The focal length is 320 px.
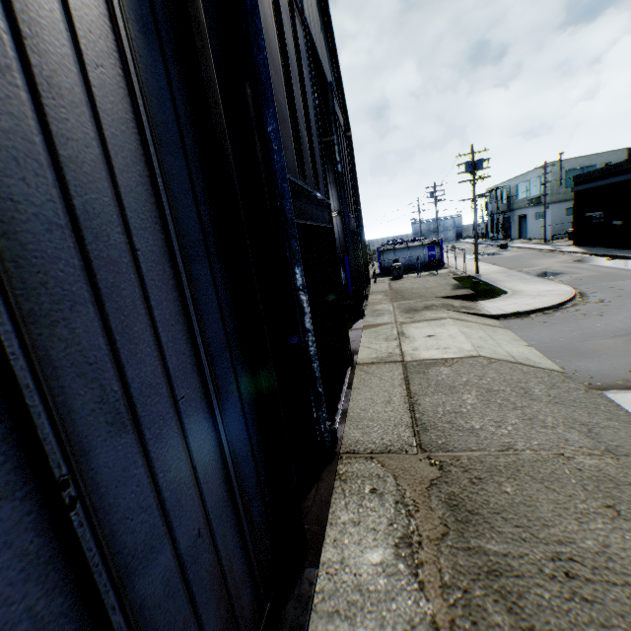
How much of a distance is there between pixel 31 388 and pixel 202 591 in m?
2.03

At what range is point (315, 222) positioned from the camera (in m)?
6.76

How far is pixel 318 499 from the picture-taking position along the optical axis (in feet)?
16.4

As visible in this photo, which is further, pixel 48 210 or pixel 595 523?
pixel 595 523

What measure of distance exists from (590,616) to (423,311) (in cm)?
1294

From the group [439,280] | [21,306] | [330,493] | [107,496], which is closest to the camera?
[21,306]

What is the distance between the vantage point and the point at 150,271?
2182mm

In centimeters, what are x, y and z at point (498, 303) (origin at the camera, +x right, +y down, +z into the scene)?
(958, -65, 1653)

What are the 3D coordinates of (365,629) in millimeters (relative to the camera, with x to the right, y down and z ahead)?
(519, 3276, 3291)

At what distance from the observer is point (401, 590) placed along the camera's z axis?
360 centimetres

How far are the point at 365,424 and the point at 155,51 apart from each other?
6.68 meters

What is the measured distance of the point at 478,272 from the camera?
26.2m

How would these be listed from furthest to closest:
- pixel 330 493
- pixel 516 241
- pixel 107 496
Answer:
pixel 516 241, pixel 330 493, pixel 107 496

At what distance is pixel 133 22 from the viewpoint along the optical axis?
228cm

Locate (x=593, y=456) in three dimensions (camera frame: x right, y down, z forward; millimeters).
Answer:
(4426, 2256, 5031)

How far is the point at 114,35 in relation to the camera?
6.86ft

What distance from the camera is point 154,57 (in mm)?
2465

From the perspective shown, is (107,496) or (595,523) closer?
(107,496)

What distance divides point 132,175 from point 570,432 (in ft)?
25.0

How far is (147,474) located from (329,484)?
13.1 ft

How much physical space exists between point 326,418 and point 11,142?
543cm

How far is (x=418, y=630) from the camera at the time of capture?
3.21 m

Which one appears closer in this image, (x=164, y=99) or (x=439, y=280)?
(x=164, y=99)
